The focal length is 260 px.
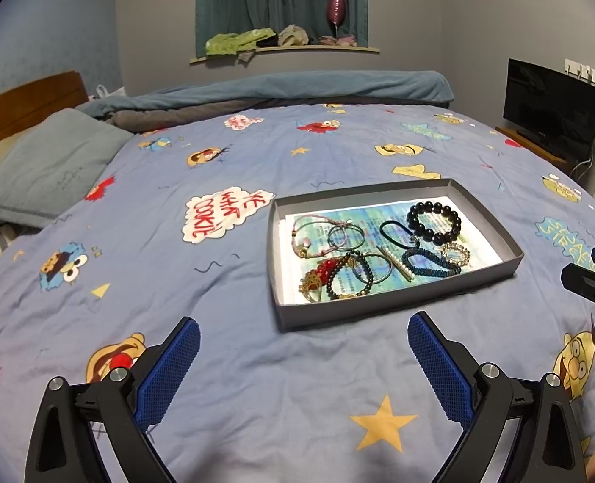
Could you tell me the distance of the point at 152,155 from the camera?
666mm

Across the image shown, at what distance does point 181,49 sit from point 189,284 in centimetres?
224.1

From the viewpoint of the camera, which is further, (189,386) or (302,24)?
(302,24)

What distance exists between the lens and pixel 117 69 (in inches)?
56.39

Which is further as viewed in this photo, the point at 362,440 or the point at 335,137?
the point at 335,137

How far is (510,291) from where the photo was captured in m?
0.223

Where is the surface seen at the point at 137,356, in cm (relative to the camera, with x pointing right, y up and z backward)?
(-16.2, -11.4, -20.8)

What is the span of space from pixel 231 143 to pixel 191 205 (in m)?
0.324

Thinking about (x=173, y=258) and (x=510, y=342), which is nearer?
(x=510, y=342)

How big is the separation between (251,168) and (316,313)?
0.391 metres

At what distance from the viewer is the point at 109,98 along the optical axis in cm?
88.4

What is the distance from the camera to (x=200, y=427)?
16.1 cm

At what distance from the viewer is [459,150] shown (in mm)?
567

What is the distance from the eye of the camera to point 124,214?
421 millimetres

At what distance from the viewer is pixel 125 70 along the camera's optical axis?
60.14 inches

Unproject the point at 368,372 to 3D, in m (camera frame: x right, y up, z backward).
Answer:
(0.060, -0.112, -0.197)

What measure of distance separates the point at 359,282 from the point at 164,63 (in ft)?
7.741

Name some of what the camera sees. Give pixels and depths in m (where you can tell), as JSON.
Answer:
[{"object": "folded blue blanket", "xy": [288, 88], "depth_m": 1.002}, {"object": "black bead bracelet", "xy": [434, 220]}, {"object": "grey pillow", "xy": [47, 169]}, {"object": "shallow grey tray", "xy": [394, 304], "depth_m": 0.233}, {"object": "TV", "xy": [553, 107]}, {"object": "red bead bracelet", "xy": [326, 268]}]
